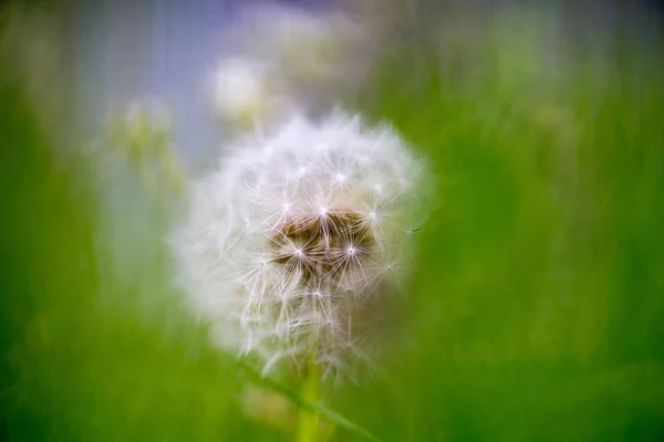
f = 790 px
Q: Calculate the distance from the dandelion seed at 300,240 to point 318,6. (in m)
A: Going straight from the dandelion seed at 300,240 to point 318,6 covers 0.044m.
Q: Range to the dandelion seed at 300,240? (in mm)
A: The dandelion seed at 300,240 is at a depth of 123mm.
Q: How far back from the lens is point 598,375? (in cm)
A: From where the picture was taken, point 598,375 is about 13.7cm away.
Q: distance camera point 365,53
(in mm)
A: The distance from the camera to point 365,53 is 140mm.
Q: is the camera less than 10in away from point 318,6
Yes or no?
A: Yes
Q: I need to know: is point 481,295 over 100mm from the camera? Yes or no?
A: Yes
